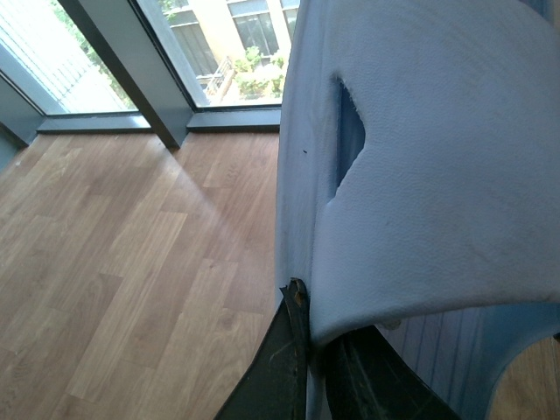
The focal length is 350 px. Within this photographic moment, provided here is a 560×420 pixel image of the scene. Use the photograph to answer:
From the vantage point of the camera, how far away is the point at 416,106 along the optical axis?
70mm

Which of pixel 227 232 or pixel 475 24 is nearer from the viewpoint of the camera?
pixel 475 24

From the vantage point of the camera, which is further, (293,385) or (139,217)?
(139,217)

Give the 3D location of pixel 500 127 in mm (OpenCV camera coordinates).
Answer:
(43, -17, 68)

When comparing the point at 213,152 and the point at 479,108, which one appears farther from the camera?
the point at 213,152

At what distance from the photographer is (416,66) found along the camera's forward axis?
0.07 meters

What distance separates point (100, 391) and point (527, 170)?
909mm

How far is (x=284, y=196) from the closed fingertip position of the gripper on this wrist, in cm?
3.1

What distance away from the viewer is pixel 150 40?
1.15 metres

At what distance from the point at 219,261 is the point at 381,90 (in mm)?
833

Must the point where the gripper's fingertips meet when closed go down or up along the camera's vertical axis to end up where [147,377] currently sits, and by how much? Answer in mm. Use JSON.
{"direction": "down", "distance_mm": 327}

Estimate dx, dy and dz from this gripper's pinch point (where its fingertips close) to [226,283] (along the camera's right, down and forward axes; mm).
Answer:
(-136, 143, 726)

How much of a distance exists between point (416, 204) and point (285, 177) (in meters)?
0.06

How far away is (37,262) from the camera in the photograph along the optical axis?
1059mm

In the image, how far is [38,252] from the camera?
1.09 metres

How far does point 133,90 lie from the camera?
1.12m

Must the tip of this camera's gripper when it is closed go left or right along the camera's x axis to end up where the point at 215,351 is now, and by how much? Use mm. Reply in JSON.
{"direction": "left", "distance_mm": 143}

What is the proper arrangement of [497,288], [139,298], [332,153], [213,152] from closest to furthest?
1. [497,288]
2. [332,153]
3. [139,298]
4. [213,152]

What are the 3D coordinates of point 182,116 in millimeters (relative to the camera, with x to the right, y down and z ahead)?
(-363, -365, 1300)

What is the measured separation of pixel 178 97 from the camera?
127.5cm

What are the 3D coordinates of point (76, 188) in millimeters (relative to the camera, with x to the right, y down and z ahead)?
(-728, -93, 1242)

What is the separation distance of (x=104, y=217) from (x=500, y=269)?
120.0 centimetres

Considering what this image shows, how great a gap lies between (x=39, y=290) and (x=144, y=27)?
2.852 ft

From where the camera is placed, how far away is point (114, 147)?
134.0 cm

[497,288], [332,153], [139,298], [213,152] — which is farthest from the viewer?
[213,152]

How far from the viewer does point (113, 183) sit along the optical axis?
47.30 inches

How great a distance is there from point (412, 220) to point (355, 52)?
41 millimetres
